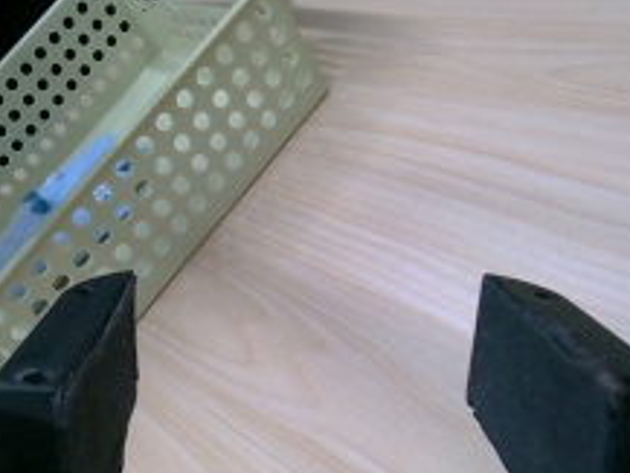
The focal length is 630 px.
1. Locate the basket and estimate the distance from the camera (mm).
(210, 97), 313mm
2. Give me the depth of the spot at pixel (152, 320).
I'd estimate 328mm.
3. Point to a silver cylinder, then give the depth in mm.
I don't see a silver cylinder.
